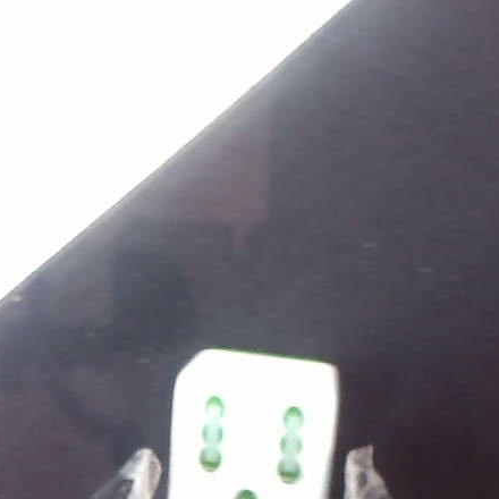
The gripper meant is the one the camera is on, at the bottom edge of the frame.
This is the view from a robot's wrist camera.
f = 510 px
Question: Estimate the straight-line distance from the gripper tips to the green-dotted mahjong tile. Measure in millimeters. Reply in plain English.
Answer: About 13 mm straight-line.

